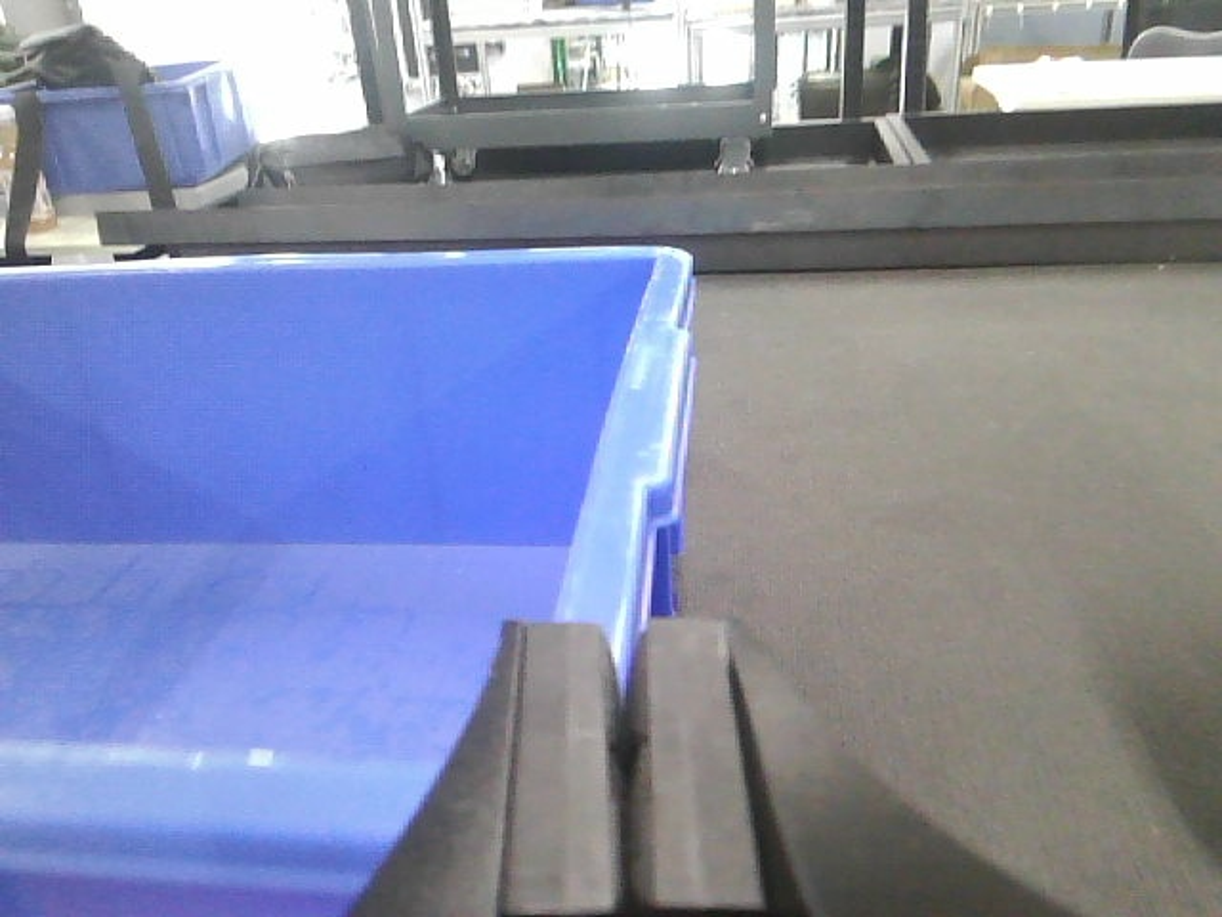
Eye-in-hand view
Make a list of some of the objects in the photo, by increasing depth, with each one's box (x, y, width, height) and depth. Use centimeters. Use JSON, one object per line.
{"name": "blue plastic bin", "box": [0, 248, 693, 669], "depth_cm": 55.7}
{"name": "blue plastic bin", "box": [38, 63, 216, 132], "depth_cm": 167.4}

